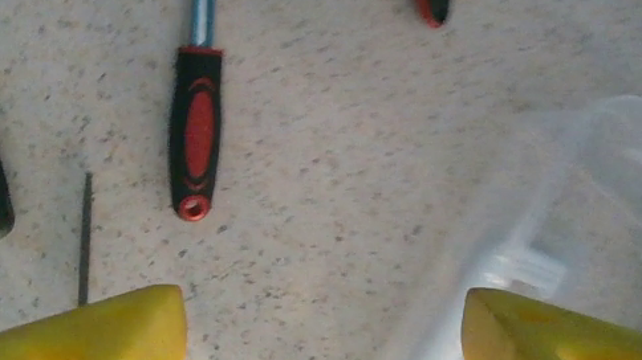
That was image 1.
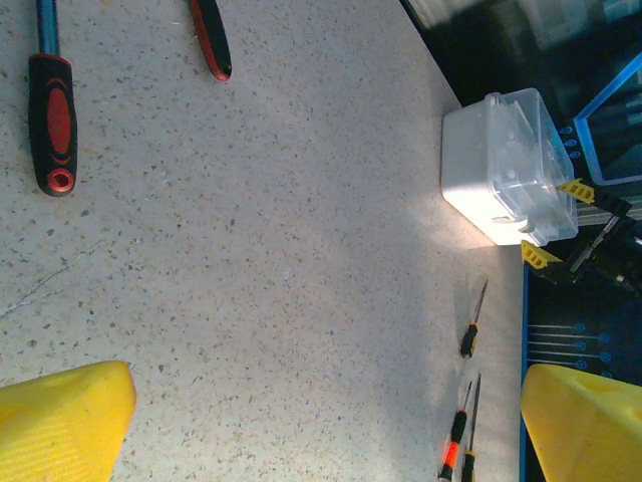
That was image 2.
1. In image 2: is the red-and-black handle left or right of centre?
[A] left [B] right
A
